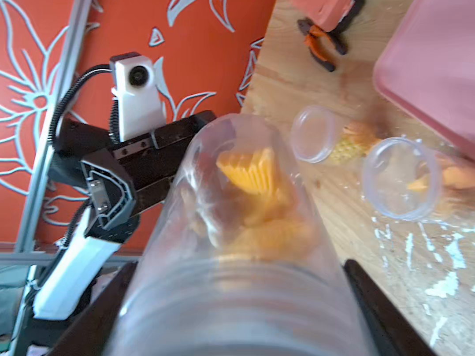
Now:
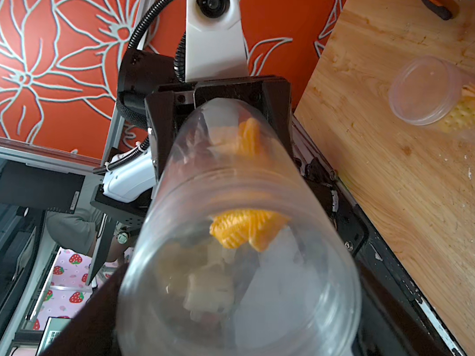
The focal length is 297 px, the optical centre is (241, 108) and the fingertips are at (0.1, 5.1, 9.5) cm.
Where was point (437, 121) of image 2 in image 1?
[327, 158]
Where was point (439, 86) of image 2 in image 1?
[322, 129]
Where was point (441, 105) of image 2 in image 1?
[326, 144]
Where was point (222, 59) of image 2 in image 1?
[149, 120]
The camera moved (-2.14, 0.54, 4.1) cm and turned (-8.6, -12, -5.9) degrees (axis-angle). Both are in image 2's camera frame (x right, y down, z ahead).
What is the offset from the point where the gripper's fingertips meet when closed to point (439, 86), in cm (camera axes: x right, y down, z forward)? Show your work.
In image 1: (322, 129)
Lens distortion: small
With the camera's turn undone = (322, 129) rotated by (8.6, 12, 5.9) degrees = (393, 96)
Parallax in x = 393 − 439 = -46 px
Pixels from centre = 393 − 241 = 152 px
Depth = (focal length × move right − pixels from centre × move ahead) ÷ parallax = (297 × (-2.14) − 152 × 4.1) ÷ (-46) = (-635.58 − 623.2) ÷ (-46) = -1258.78 ÷ (-46) = 27.4 cm
Right of the camera = (x − centre x) × depth ÷ focal length = (439 − 241) × 27.4 ÷ 297 = 18.3 cm
Down from the camera = (y − centre y) × depth ÷ focal length = (86 − 108) × 27.4 ÷ 297 = -2.0 cm
Offset = (right, down, depth) − fingertips = (18.3, -2.0, 27.4) − (0.1, 5.1, 9.5) = (18.2, -7.1, 17.9) cm
Would the fingertips close on that exact spot? no
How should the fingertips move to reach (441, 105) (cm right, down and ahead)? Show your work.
In image 1: (326, 144)
Lens distortion: small
With the camera's turn undone = (326, 144) rotated by (8.6, 12, 5.9) degrees = (395, 113)
Parallax in x = 395 − 441 = -46 px
Pixels from centre = 395 − 241 = 154 px
Depth = (focal length × move right − pixels from centre × move ahead) ÷ parallax = (297 × (-2.14) − 154 × 4.1) ÷ (-46) = (-635.58 − 631.4) ÷ (-46) = -1266.98 ÷ (-46) = 27.5 cm
Right of the camera = (x − centre x) × depth ÷ focal length = (441 − 241) × 27.5 ÷ 297 = 18.5 cm
Down from the camera = (y − centre y) × depth ÷ focal length = (105 − 108) × 27.5 ÷ 297 = -0.3 cm
Offset = (right, down, depth) − fingertips = (18.5, -0.3, 27.5) − (0.1, 5.1, 9.5) = (18.4, -5.4, 18.0) cm
Would the fingertips close on that exact spot? no
